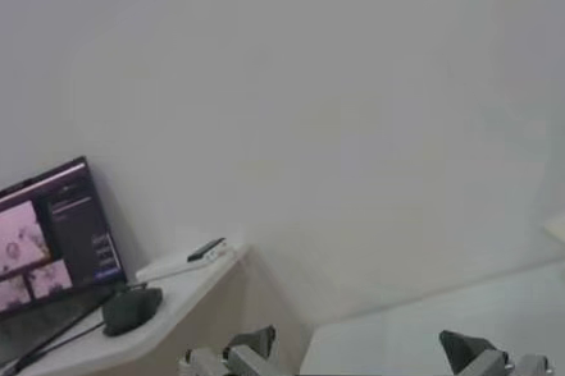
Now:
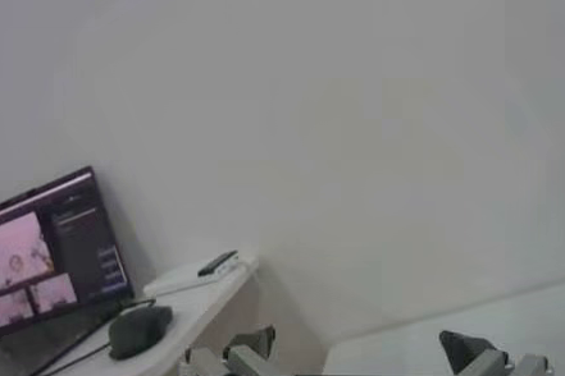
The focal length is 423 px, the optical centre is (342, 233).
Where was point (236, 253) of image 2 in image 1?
[224, 240]
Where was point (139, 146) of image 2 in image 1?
[131, 137]
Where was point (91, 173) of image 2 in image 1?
[85, 163]
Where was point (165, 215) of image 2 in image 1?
[157, 204]
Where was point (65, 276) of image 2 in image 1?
[61, 263]
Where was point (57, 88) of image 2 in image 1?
[51, 82]
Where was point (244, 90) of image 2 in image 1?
[231, 84]
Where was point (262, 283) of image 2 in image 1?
[249, 267]
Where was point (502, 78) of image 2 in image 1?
[475, 74]
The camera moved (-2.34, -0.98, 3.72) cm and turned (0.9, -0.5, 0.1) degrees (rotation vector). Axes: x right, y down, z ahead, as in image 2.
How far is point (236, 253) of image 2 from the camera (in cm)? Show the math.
In image 1: (224, 240)
Lens distortion: small
With the camera's turn undone = (224, 240) rotated by (-0.9, 0.5, -0.1) degrees = (228, 247)
Disparity in x = 228 − 236 = -8 px, too small to triangulate
Depth by eye ≈ 73.0 cm
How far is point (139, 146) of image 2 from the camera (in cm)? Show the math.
In image 1: (131, 137)
Lens distortion: small
With the camera's turn undone = (131, 137) rotated by (-0.9, 0.5, -0.1) degrees = (136, 145)
Disparity in x = 136 − 139 = -3 px, too small to triangulate
Depth by eye ≈ 74.2 cm
